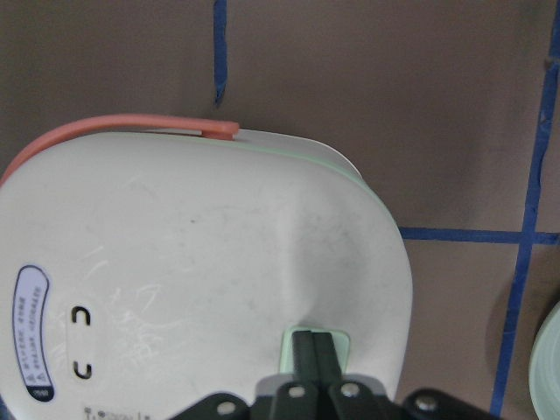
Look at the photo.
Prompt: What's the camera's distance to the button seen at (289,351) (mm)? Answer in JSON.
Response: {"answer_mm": 154}

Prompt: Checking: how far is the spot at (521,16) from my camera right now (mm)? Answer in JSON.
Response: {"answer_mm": 281}

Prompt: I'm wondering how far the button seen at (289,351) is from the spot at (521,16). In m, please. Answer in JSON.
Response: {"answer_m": 0.280}

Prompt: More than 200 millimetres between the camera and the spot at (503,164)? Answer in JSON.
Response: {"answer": true}

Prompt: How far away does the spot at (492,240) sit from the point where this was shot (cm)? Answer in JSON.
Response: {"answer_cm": 32.2}

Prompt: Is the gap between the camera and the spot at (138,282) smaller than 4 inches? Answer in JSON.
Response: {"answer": false}

